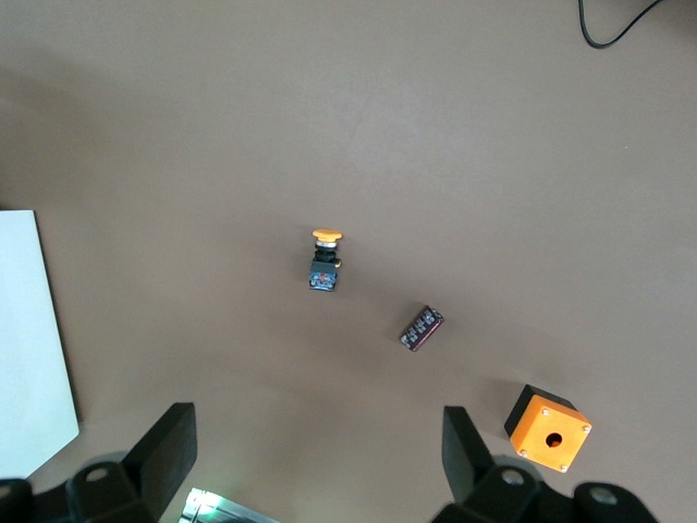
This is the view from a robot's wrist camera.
What's the camera depth reading for the spot at pixel (228,111) (cm)? Roughly 56.0 centimetres.
So which is further, the spot at pixel (316,228) or the spot at pixel (219,500)? The spot at pixel (219,500).
Could you estimate how far the spot at pixel (290,109) is from the camera (cm)? Roughly 55.4 centimetres.
What depth does the camera see the spot at pixel (333,89) at (cm)? Roughly 54.6 centimetres.
Give me the depth of the spot at pixel (137,158). Answer in cm. Roughly 57.9 centimetres.
In the actual world, the spot at pixel (333,89) is how far from the spot at pixel (228,111) (cm)? Roughly 14.4 centimetres.
